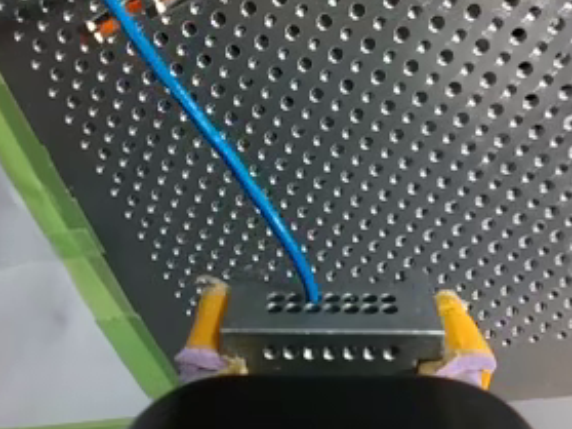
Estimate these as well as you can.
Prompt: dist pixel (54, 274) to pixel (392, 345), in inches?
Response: 18.2in

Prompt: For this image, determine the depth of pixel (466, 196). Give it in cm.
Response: 39.8cm

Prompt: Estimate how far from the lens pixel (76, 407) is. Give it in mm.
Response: 634mm

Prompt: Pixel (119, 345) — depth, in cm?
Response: 55.8cm

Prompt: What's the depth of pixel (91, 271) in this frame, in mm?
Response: 512mm

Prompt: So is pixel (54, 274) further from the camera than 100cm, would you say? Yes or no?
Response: no

